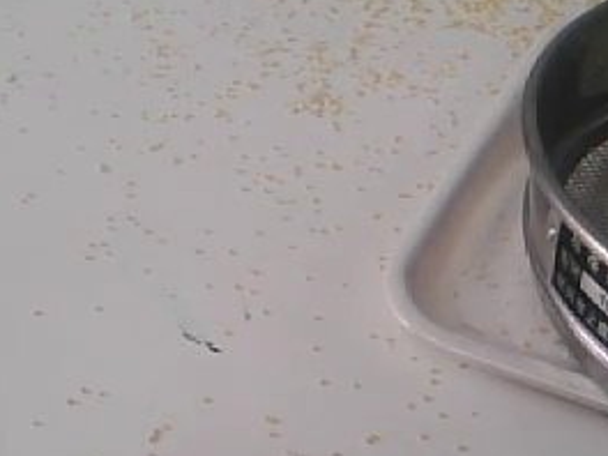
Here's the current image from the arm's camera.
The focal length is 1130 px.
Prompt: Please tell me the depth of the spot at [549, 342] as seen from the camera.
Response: 32.0 centimetres.

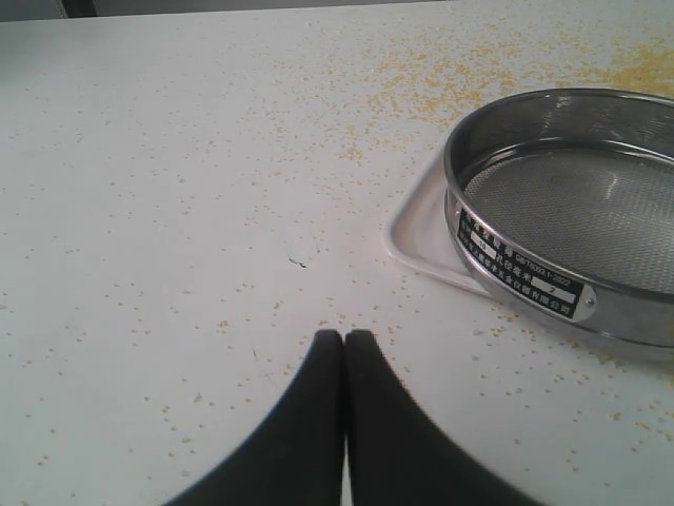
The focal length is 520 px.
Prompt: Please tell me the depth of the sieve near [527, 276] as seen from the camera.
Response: 25.9 centimetres.

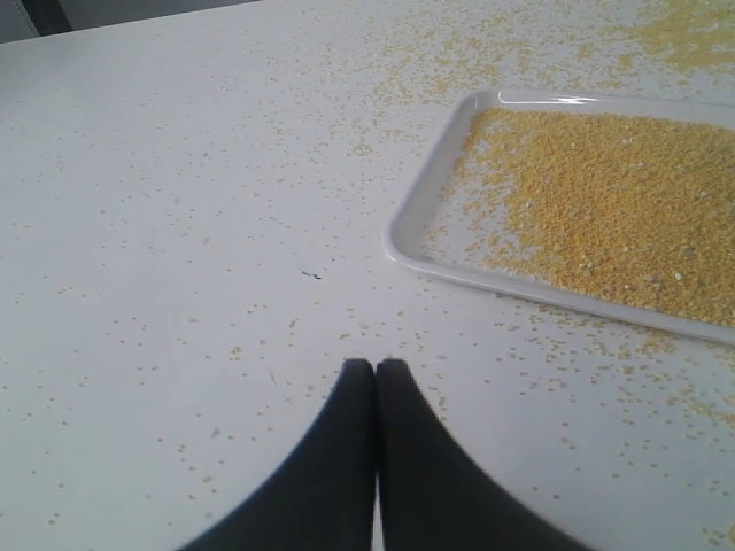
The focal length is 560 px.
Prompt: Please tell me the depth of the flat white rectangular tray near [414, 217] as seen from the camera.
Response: 34.3 centimetres.

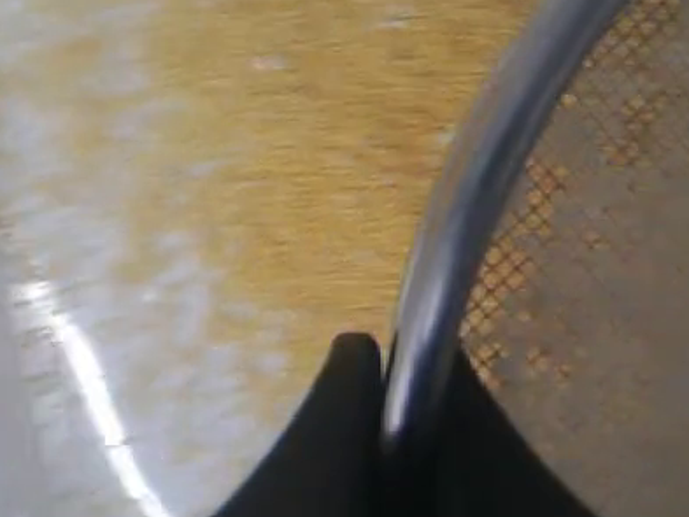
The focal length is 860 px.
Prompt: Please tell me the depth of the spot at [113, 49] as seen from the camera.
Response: 19.7 centimetres.

